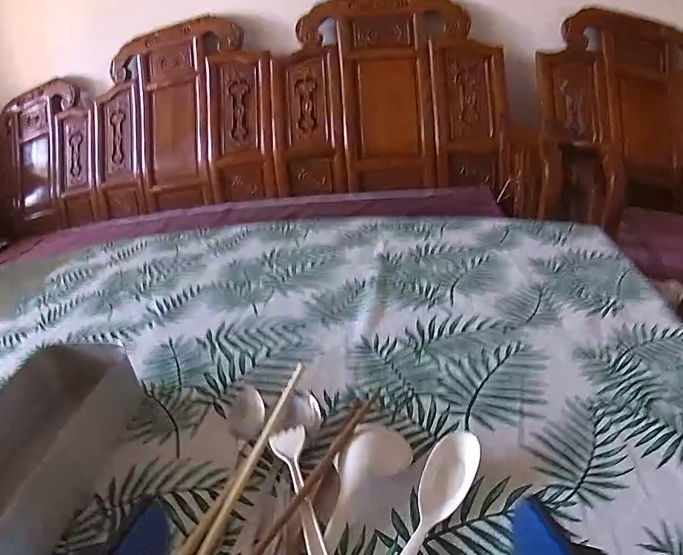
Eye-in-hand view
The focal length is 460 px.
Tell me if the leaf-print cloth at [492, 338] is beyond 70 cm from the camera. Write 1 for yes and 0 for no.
0
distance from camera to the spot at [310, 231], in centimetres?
approx. 72.4 cm
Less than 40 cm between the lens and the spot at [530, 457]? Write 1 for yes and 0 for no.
1
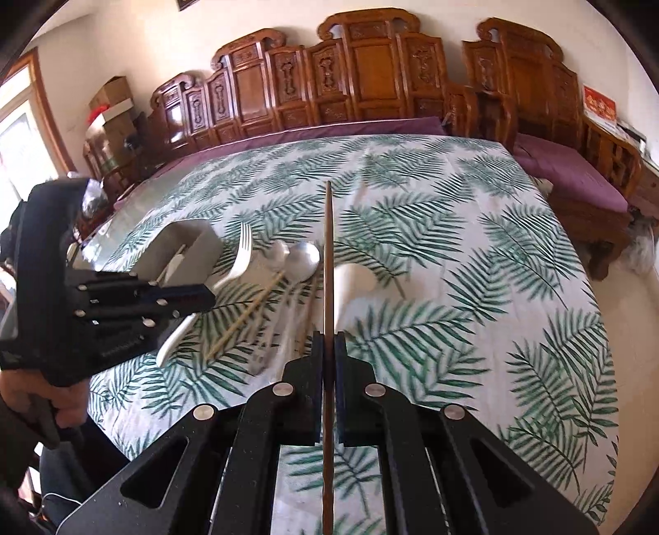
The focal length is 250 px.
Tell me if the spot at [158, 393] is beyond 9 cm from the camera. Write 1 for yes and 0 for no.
1
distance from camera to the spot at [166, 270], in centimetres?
approx. 36.4 cm
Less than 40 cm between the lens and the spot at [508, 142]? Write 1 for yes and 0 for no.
0
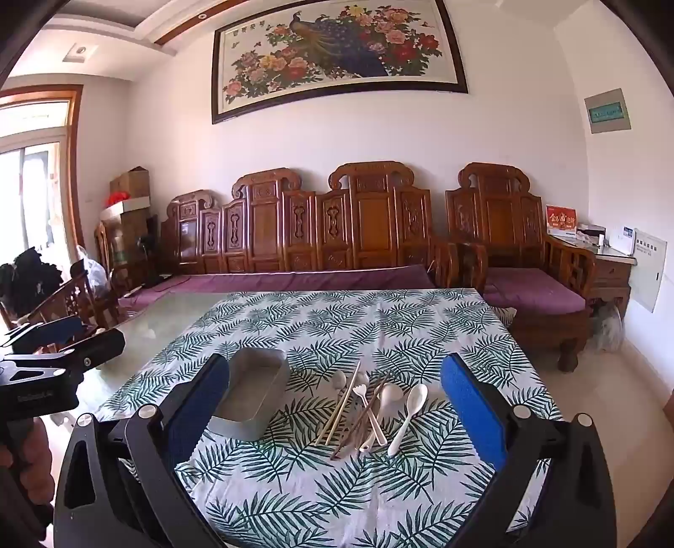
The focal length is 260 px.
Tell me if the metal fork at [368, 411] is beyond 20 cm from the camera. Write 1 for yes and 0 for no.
1
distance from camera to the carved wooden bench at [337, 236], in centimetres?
approx. 154.7 cm
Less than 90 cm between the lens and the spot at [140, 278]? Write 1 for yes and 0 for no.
0
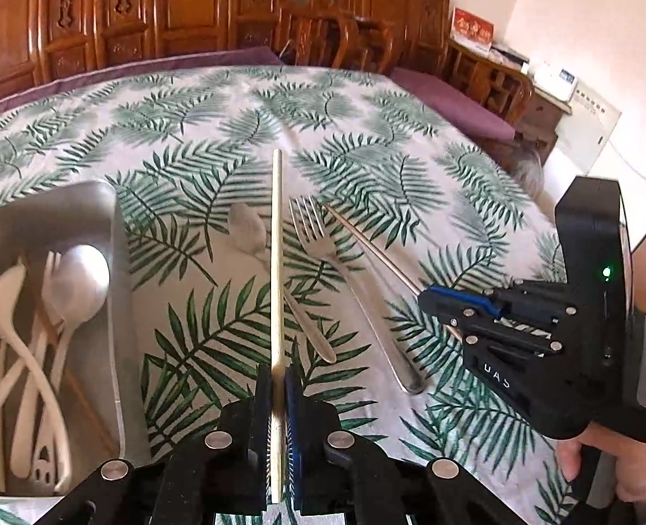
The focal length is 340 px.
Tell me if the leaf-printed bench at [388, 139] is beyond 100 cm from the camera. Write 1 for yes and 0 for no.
0
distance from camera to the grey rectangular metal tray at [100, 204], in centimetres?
approx. 20.3 cm
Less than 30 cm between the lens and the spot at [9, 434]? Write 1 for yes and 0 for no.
1
